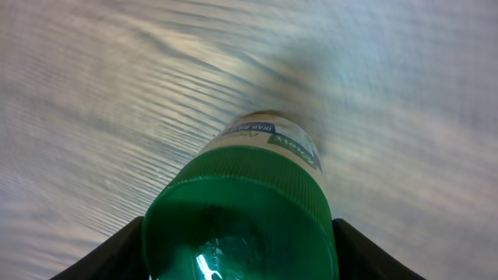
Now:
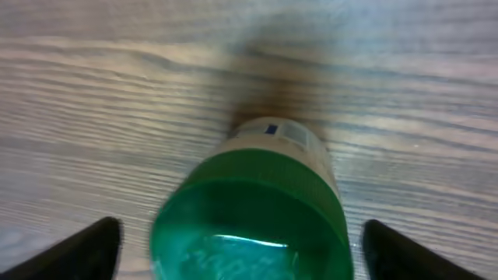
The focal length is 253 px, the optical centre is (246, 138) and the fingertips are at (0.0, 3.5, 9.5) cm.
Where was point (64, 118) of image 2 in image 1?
[45, 71]
